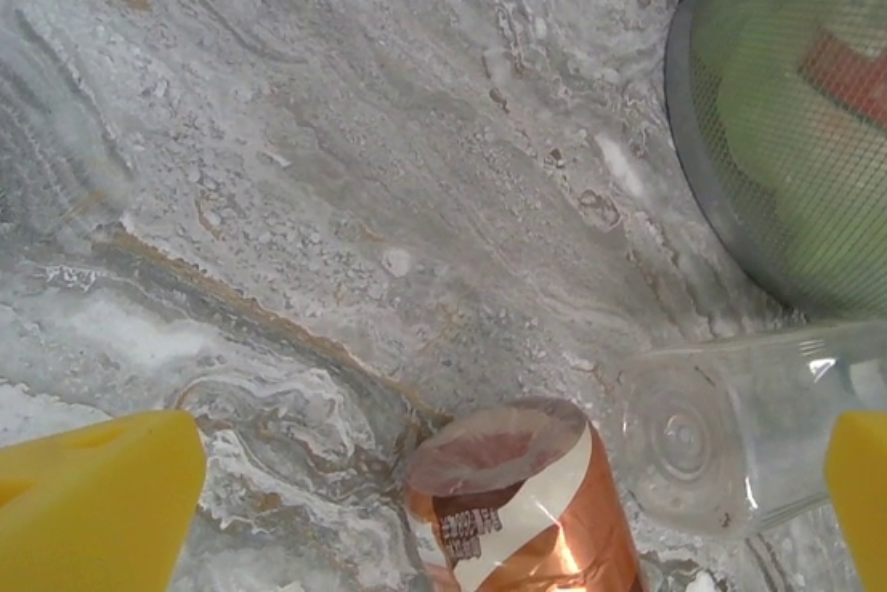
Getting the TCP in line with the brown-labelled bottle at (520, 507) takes 0 centimetres to the right and 6 centimetres down.
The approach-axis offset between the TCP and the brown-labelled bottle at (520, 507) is 4 centimetres.
